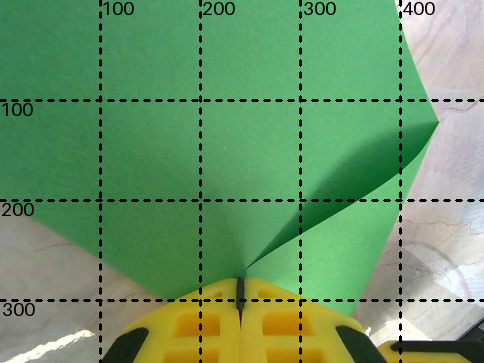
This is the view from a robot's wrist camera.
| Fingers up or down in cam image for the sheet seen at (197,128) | Up |
